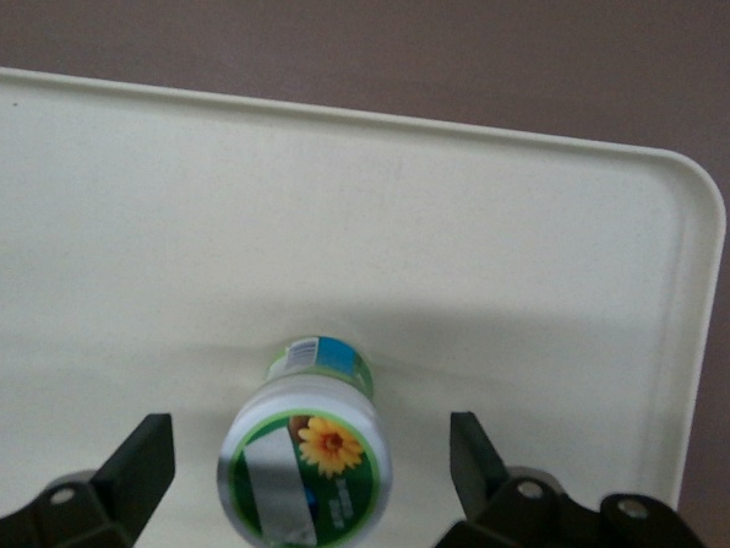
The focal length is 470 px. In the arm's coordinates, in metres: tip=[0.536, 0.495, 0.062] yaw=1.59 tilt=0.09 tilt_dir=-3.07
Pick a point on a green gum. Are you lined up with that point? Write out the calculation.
Green gum: at (306, 462)
Where the gripper would land: (314, 416)
Offset right in the image ≈ -0.002 m
Offset up in the image ≈ -0.011 m
Image right, in the arm's axes = (cos(yaw), sin(yaw)) = (cos(1.59), sin(1.59)) = (-0.019, 1.000)
Image up, in the arm's axes = (-sin(yaw), cos(yaw)) = (-1.000, -0.019)
Move = offset right * image right + offset up * image up = -0.002 * (-0.019, 1.000) + (-0.011) * (-1.000, -0.019) = (0.011, -0.002) m
Target = tip + move = (0.536, 0.495) + (0.011, -0.002) = (0.547, 0.493) m
Length of the move = sqrt(0.011^2 + (-0.002)^2) = 0.011 m
Lined up (within 0.02 m)? 0.011 < 0.02, so yes
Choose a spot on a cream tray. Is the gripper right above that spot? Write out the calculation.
Cream tray: at (497, 266)
Where the gripper would land: (314, 416)
Offset right in the image ≈ 0.082 m
Offset up in the image ≈ 0.042 m
Image right, in the arm's axes = (cos(yaw), sin(yaw)) = (cos(1.59), sin(1.59)) = (-0.019, 1.000)
Image up, in the arm's axes = (-sin(yaw), cos(yaw)) = (-1.000, -0.019)
Move = offset right * image right + offset up * image up = 0.082 * (-0.019, 1.000) + 0.042 * (-1.000, -0.019) = (-0.044, 0.081) m
Target = tip + move = (0.536, 0.495) + (-0.044, 0.081) = (0.492, 0.576) m
Length of the move = sqrt((-0.044)^2 + 0.081^2) = 0.092 m
Lined up (within 0.02 m)? 0.092 >= 0.02, so no
